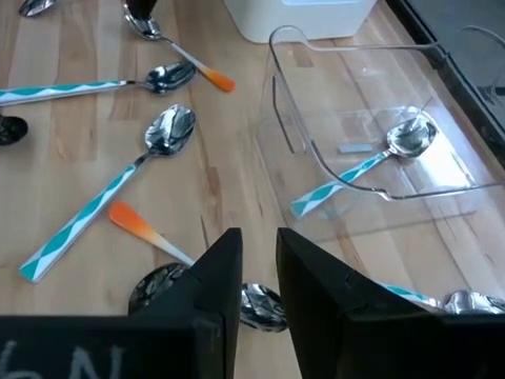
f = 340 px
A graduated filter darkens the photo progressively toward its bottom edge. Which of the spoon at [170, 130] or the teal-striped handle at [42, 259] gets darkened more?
the teal-striped handle
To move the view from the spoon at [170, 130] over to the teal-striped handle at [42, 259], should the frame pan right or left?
left
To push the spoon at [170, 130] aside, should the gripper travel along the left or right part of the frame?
left
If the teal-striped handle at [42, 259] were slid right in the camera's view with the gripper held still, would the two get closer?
yes
